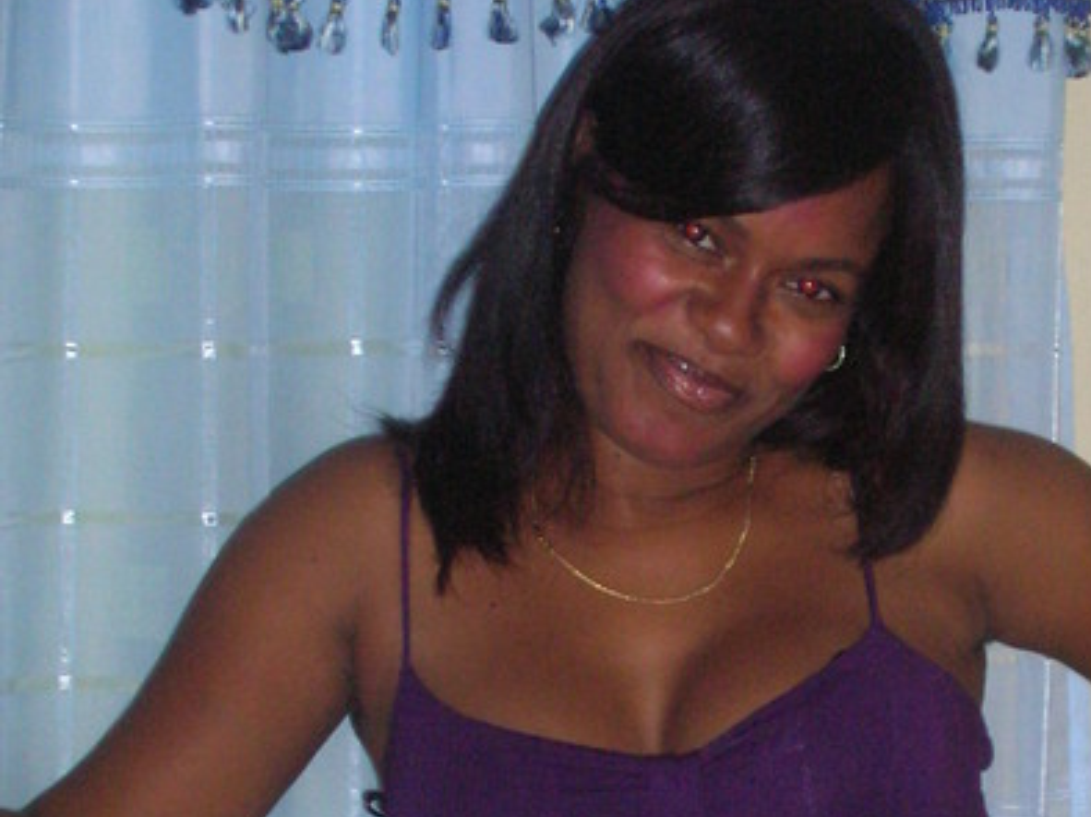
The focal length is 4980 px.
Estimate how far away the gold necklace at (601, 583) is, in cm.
235.5
